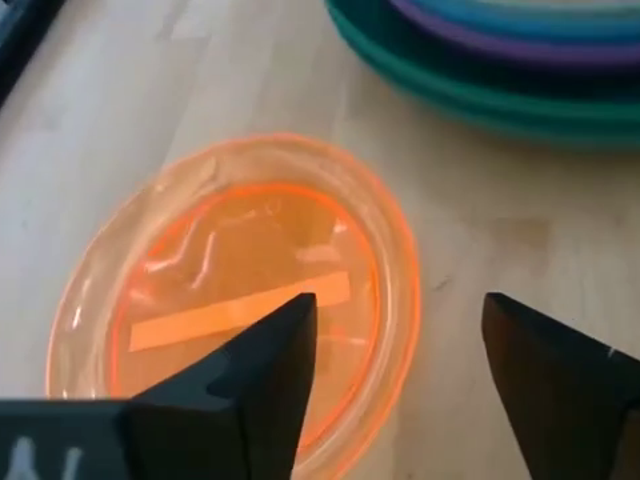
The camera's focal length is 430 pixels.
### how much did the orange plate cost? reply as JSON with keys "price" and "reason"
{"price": null, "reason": "can't tell the price from a photo"}

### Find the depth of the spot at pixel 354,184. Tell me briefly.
Roughly 17.9 cm from the viewpoint.

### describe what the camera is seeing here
A see-through orange plate with an orange strip across it lies on a pale wooden surface between dark gripper fingers, with teal, purple and blue dishes stacked at the top right.

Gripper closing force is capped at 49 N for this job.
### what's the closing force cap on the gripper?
49 N

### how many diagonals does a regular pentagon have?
A regular pentagon has five diagonals.

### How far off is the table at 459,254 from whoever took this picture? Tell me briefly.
Estimated at 15.5 cm.

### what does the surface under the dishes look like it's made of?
Light-colored wood

